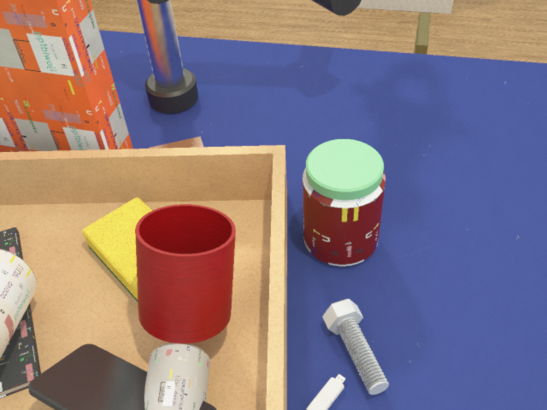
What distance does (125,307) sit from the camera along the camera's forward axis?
608 millimetres

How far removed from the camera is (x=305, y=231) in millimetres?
632

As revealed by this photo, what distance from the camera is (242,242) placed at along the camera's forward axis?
2.165 ft

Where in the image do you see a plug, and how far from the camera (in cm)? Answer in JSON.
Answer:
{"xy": [327, 394], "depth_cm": 53.0}

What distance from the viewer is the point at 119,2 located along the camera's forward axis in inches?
110.67

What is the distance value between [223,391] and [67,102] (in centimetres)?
34.6

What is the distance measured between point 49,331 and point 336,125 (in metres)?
0.432

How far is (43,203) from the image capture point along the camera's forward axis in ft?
2.343

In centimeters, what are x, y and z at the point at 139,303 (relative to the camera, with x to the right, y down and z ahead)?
(-11.7, 8.6, 52.4)

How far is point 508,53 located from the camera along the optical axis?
2375mm

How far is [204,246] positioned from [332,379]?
16.8cm

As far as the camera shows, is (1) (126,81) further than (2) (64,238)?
Yes

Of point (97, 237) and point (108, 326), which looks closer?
point (108, 326)

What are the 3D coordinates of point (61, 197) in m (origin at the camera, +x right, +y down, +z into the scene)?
(-0.249, -0.009, 0.706)

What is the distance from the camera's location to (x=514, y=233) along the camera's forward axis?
2.144 feet

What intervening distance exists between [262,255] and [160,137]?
0.250 meters

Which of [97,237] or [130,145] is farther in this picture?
[130,145]

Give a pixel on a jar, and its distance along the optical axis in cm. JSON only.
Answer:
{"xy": [343, 202], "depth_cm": 56.3}

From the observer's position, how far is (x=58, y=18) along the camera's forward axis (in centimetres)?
56.8
